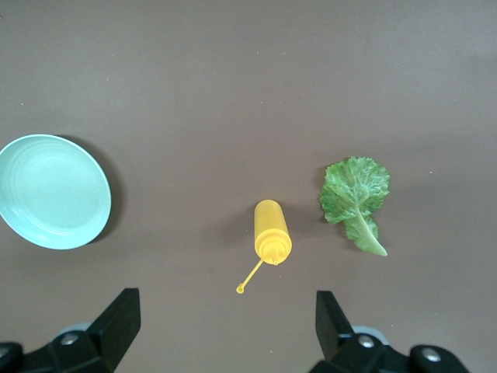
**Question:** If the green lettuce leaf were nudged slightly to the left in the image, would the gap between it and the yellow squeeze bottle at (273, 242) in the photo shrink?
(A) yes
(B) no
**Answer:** A

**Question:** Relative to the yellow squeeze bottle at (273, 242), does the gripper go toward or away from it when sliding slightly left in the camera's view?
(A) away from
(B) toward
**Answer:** A

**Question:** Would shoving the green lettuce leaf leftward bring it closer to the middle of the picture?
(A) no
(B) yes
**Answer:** B

